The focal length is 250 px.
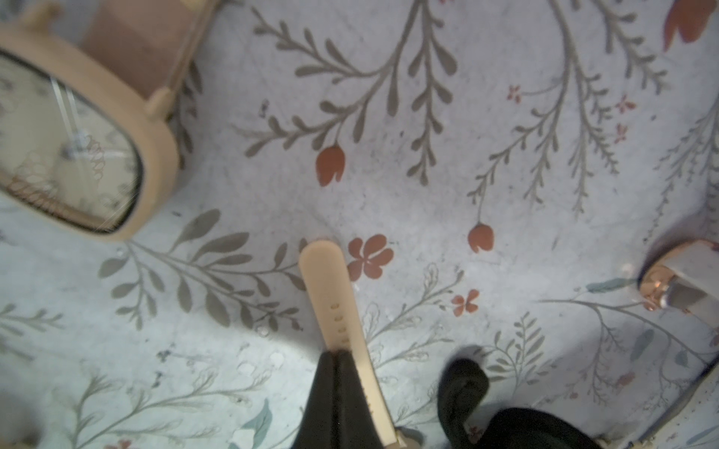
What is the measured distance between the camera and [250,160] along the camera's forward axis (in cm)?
6.4

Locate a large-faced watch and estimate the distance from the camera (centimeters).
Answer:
[70,148], 5.0 centimeters

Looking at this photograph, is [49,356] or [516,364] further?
[516,364]

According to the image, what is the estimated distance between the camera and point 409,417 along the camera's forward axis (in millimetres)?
119

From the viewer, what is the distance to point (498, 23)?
0.06m

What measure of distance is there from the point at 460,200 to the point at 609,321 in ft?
0.34

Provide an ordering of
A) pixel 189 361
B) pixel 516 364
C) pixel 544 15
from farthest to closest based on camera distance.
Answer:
pixel 516 364 > pixel 189 361 > pixel 544 15

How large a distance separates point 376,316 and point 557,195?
72 millimetres

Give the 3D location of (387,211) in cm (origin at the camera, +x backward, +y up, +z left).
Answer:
(-7.5, 0.3, -1.3)

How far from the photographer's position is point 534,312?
4.06 inches

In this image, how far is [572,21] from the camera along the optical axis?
62mm

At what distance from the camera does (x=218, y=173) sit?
0.210 feet

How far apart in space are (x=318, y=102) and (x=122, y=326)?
87mm

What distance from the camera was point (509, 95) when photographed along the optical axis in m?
0.07

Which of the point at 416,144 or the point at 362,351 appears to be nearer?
the point at 416,144

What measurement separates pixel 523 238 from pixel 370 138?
2.56 inches

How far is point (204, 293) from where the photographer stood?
7.8 cm

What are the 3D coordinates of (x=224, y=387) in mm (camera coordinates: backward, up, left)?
(-95, -58, 44)
